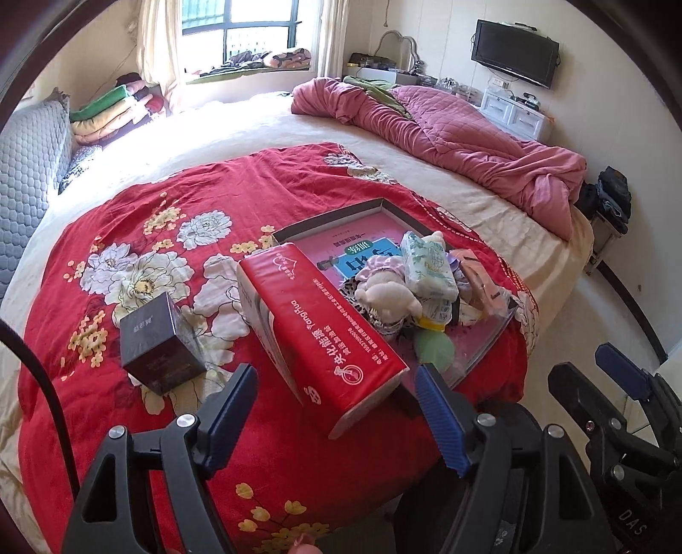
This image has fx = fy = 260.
Q1. Report the depth value at the surface at <379, 260>. A rough figure will do.
A1. 279 millimetres

Q2. Report the depth value at the surface at <354, 340>. A rough figure will do.
A2. 204 millimetres

Q3. Report the depth value at the surface at <322, 345>. A rough figure will do.
A3. 197 millimetres

Q4. Report the depth value at the surface at <518, 169>. A rough figure will do.
A4. 572 millimetres

Q5. Report the depth value at the surface at <391, 124>. A rough figure will do.
A5. 751 millimetres

Q6. Report the depth value at the surface at <194, 150>. A rough figure will do.
A6. 670 millimetres

Q7. dist the surface at <194, 150> to the surface at <354, 340>? A rough figure will do.
A7. 855 millimetres

